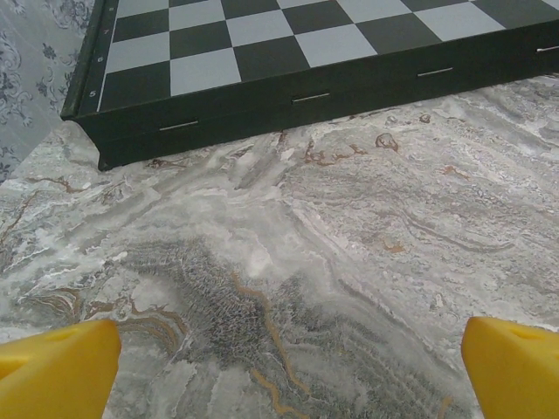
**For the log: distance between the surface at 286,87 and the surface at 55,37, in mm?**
~242 mm.

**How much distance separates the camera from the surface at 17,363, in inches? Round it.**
~3 in.

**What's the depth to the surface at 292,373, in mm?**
~136 mm.

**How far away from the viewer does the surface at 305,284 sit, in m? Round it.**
~0.16 m.

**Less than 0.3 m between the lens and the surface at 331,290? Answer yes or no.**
Yes.

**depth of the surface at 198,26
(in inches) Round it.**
~9 in.

